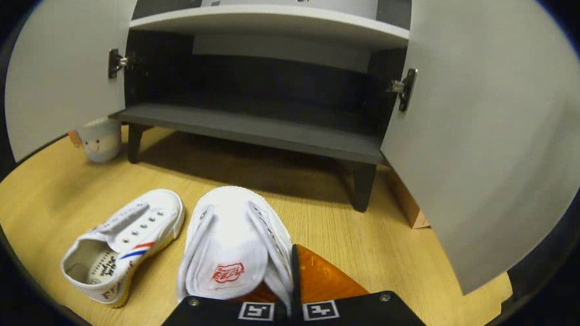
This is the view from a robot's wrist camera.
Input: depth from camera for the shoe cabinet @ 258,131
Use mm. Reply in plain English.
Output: The camera is separated from the shoe cabinet @ 258,131 by 290 mm.
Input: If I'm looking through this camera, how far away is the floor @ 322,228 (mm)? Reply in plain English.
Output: The camera sees the floor @ 322,228 at a depth of 311 mm.
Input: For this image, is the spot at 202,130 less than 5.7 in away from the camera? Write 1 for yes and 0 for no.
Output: 0
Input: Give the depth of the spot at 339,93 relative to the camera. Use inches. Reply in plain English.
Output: In this image, the depth of the spot at 339,93 is roughly 19 in.
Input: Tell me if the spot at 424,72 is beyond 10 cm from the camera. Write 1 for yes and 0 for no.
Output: 1
